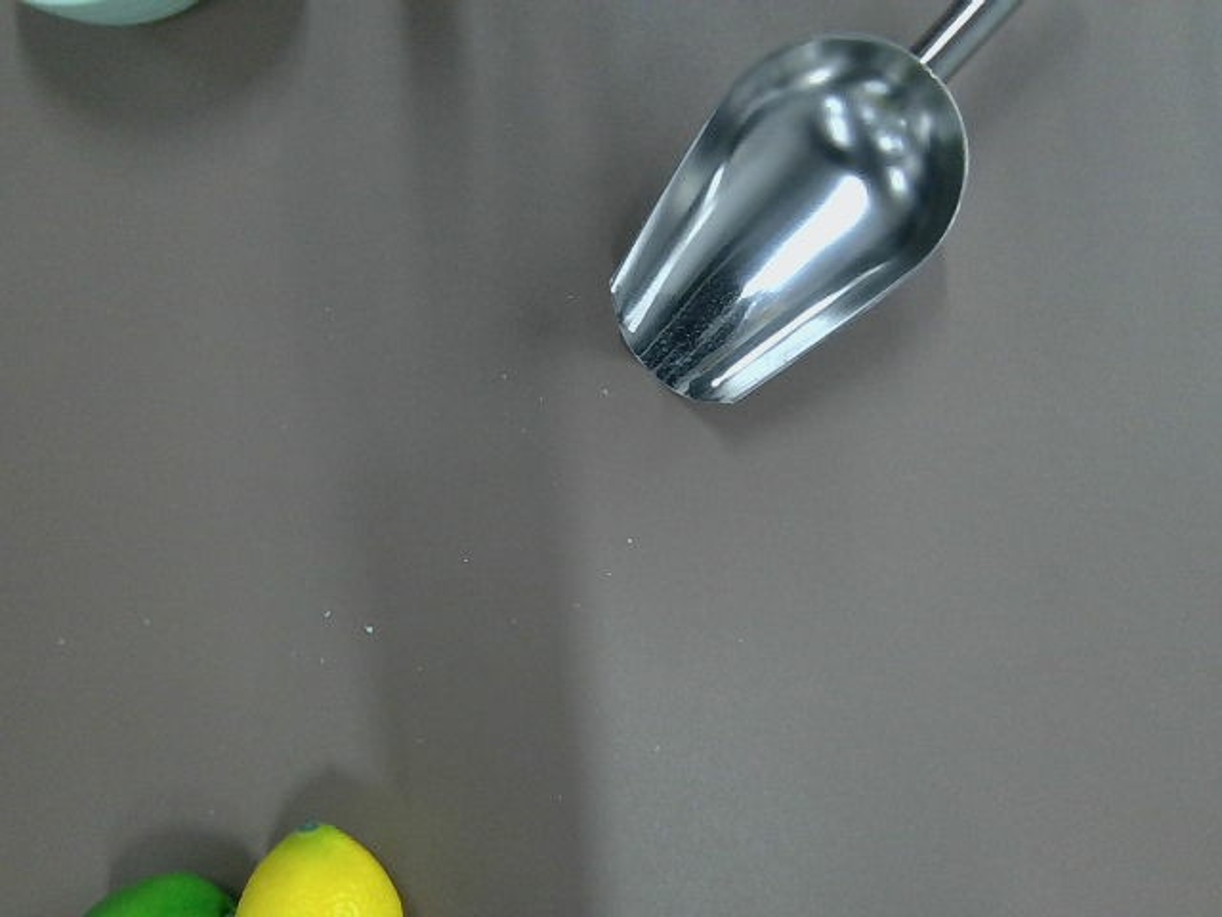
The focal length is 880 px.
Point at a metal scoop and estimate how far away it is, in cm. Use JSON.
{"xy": [816, 186], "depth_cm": 33.7}
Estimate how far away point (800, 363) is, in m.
0.361
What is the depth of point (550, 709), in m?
0.370
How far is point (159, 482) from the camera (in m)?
0.386
